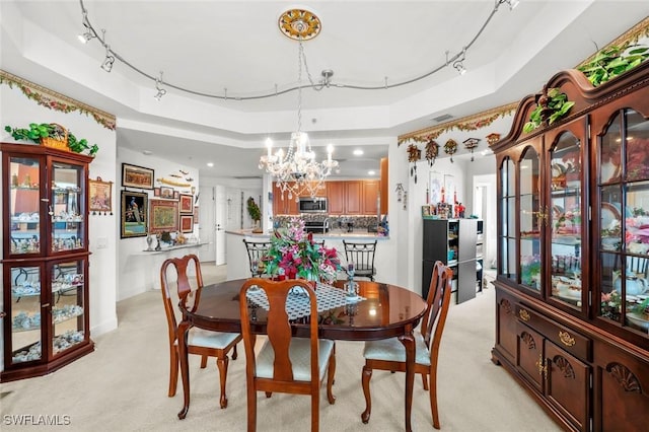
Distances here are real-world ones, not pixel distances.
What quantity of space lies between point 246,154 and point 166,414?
3881 millimetres

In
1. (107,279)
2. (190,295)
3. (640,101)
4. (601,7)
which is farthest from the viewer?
(107,279)

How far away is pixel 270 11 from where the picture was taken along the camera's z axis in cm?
204

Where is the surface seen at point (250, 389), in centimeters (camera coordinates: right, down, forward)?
(-43, 102, 168)

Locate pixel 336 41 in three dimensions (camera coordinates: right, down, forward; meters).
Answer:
(0.10, -1.46, 2.40)

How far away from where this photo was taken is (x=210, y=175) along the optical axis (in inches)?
296

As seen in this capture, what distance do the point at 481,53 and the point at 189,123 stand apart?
338cm

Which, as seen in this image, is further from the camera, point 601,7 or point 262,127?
point 262,127

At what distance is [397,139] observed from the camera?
14.2 ft

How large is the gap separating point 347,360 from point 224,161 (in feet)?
14.3

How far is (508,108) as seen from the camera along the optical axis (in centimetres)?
302

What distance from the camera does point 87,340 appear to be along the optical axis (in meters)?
2.86

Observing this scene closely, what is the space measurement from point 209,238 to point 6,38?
6276 millimetres

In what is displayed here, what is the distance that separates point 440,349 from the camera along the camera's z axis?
2943 millimetres

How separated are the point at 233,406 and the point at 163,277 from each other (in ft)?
3.45

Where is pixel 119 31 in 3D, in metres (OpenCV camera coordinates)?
(-1.63, -1.46, 2.27)

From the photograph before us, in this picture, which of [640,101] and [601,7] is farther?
[601,7]

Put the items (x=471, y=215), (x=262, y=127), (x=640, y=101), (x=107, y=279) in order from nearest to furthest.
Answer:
(x=640, y=101) < (x=107, y=279) < (x=262, y=127) < (x=471, y=215)

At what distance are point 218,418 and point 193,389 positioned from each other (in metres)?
0.44

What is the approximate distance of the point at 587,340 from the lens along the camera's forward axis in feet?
5.31

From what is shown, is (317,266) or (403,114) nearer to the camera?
(317,266)

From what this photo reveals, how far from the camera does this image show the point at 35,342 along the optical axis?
8.16 feet

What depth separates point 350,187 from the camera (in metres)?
7.37
